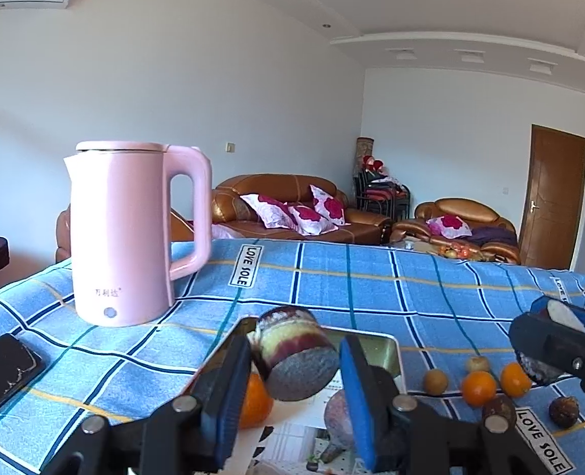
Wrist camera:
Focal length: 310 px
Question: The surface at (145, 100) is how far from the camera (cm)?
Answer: 204 centimetres

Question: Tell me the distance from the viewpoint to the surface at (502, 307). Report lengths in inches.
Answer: 16 inches

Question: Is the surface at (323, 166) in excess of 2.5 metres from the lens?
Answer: Yes

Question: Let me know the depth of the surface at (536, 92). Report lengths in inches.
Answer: 116 inches

